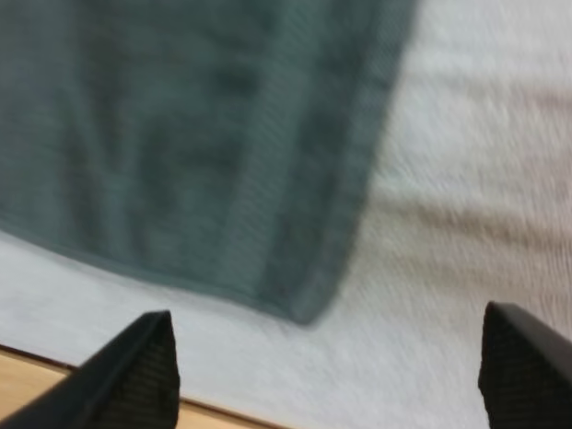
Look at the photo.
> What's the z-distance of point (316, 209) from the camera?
Looks like 12.1 inches.
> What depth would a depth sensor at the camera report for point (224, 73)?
Maybe 12.6 inches.
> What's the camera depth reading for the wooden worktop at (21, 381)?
It's roughly 13.8 inches from the lens.
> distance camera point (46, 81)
Roughly 13.7 inches.
